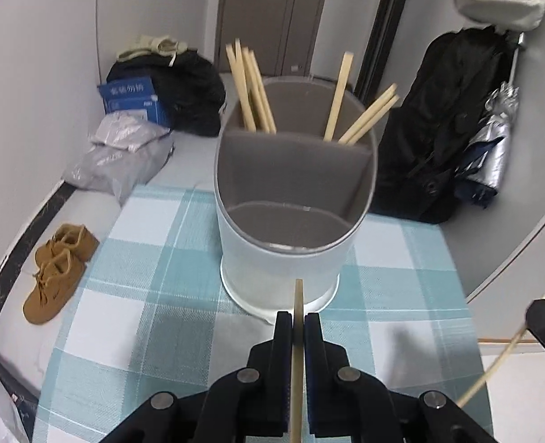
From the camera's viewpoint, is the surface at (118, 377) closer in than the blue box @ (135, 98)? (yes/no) Yes.
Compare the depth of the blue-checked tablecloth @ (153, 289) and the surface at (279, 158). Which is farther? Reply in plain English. Of the blue-checked tablecloth @ (153, 289) and the surface at (279, 158), the more distant from the viewpoint is the blue-checked tablecloth @ (153, 289).
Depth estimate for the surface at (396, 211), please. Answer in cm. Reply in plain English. The camera sees the surface at (396, 211) at a depth of 51 centimeters.
